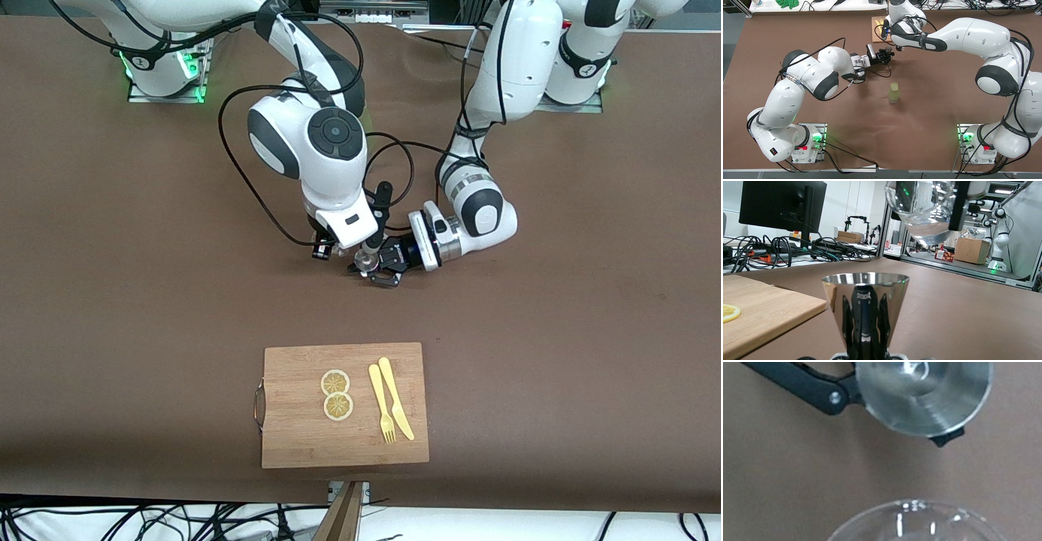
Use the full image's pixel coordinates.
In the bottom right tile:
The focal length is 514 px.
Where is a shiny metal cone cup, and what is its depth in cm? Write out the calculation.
Position in the image: (924, 367)
Edge pixels: (855, 367), (992, 367)
Size in pixels = 992 - 855 = 137 px
Real size: about 4.3 cm
Distance = focal length * real size / size in pixels = 514 * 4.3 / 137 = 16.1 cm
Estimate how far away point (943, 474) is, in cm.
32.1
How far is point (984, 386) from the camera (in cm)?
16.6
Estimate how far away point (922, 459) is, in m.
0.32
